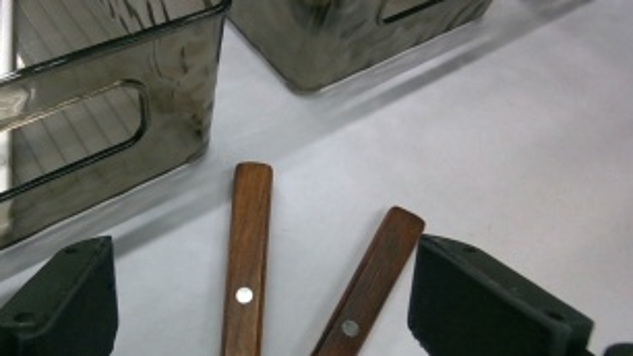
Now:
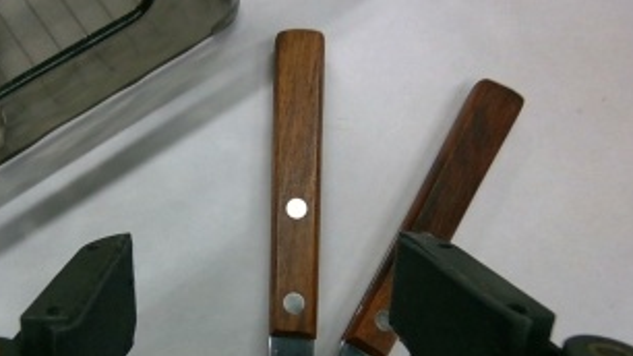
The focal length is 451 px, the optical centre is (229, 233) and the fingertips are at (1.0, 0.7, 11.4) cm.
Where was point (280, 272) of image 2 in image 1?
[228, 345]
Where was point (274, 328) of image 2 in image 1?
out of view
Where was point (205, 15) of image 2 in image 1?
[183, 148]
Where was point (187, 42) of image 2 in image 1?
[167, 166]
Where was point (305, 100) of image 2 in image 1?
[255, 213]
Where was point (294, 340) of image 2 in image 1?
out of view
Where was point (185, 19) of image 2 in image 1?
[166, 150]
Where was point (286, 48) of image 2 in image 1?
[242, 175]
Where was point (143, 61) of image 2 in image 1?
[131, 177]
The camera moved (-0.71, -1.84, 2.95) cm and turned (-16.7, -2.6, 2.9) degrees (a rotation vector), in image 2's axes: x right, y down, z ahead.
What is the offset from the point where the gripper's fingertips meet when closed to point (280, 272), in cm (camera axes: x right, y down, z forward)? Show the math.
Match in image 1: (228, 345)
Lens distortion: small
Without the rotation = (228, 345) rotated by (16.7, 2.6, -2.9) degrees = (251, 211)
Parallax in y = 211 − 272 = -61 px
Pixels from centre = 211 − 233 = -22 px
Depth = (focal length × move down − pixels from centre × move ahead) ÷ parallax = (451 × (-1.84) − (-22) × 2.95) ÷ (-61) = (-829.84 − (-64.9)) ÷ (-61) = -764.94 ÷ (-61) = 12.5 cm
Right of the camera = (x − centre x) × depth ÷ focal length = (280 − 229) × 12.5 ÷ 451 = 1.4 cm
Down from the camera = (y − centre y) × depth ÷ focal length = (272 − 233) × 12.5 ÷ 451 = 1.1 cm
Offset = (right, down, depth) − fingertips = (1.4, 1.1, 12.5) − (1.0, 0.7, 11.4) = (0.4, 0.4, 1.1) cm
Between the fingers? maybe
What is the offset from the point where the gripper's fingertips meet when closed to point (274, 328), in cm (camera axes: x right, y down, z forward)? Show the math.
Match in image 1: out of view, so can't triangulate
Depth by eye ≈ 12.6 cm
Right of the camera = (x − centre x) × depth ÷ focal length = (274 − 229) × 12.6 ÷ 451 = 1.3 cm
Down from the camera = (y − centre y) × depth ÷ focal length = (328 − 233) × 12.6 ÷ 451 = 2.7 cm
Offset = (right, down, depth) − fingertips = (1.3, 2.7, 12.6) − (1.0, 0.7, 11.4) = (0.3, 2.0, 1.2) cm
Between the fingers? no
